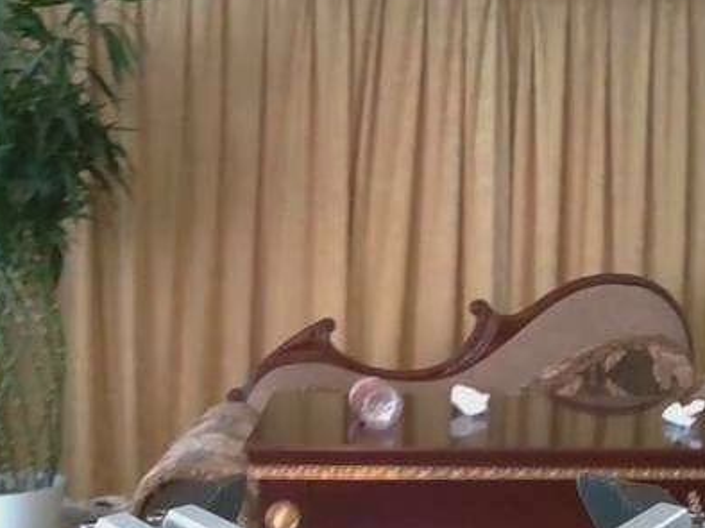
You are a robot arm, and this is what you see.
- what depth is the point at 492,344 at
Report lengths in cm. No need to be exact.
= 257
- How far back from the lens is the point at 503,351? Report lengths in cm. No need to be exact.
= 255
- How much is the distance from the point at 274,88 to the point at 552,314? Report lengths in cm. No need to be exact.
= 151
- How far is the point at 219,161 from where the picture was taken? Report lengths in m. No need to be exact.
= 3.08
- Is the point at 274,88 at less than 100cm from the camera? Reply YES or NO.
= NO
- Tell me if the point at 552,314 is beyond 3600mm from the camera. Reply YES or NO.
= NO
